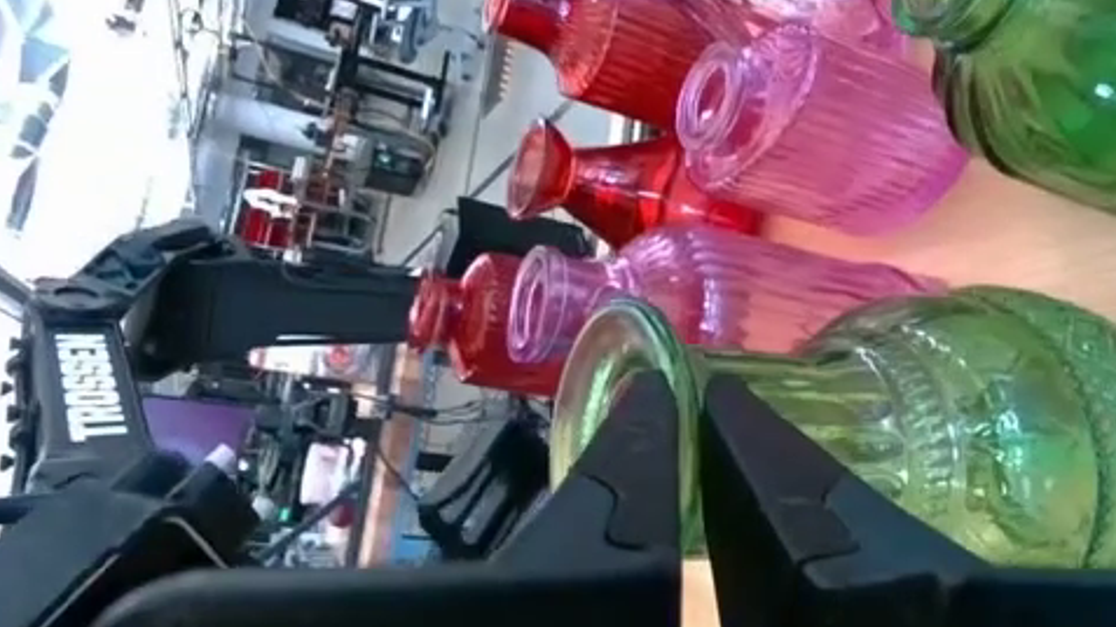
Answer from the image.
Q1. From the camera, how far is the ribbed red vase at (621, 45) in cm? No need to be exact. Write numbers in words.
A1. Thirty-one centimetres.

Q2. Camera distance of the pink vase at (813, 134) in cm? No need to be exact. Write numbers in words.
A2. Twenty-two centimetres.

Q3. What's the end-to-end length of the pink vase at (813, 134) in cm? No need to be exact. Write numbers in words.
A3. Nine centimetres.

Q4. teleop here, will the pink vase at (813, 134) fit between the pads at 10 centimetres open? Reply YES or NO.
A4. YES.

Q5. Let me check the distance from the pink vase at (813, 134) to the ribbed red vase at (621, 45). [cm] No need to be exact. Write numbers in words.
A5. Eleven centimetres.

